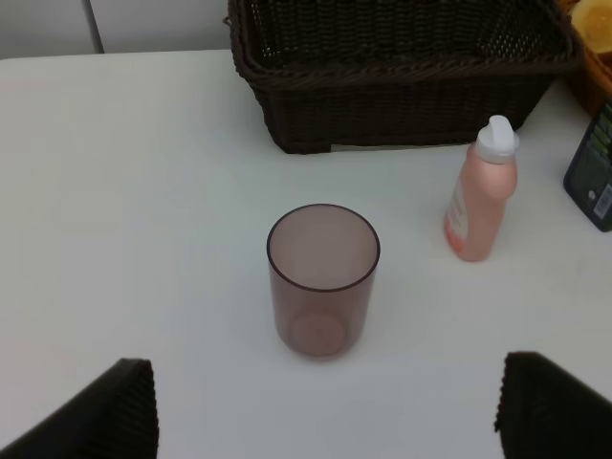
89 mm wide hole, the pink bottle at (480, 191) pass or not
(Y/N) Y.
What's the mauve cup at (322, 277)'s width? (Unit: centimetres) Approximately 6.2 cm.
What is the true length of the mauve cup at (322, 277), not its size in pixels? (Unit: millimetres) Approximately 109 mm.
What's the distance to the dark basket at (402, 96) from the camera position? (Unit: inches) Approximately 19.5 in.
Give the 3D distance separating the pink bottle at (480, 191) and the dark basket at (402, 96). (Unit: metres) Approximately 0.121 m.
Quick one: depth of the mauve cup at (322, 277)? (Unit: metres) Approximately 0.413 m.
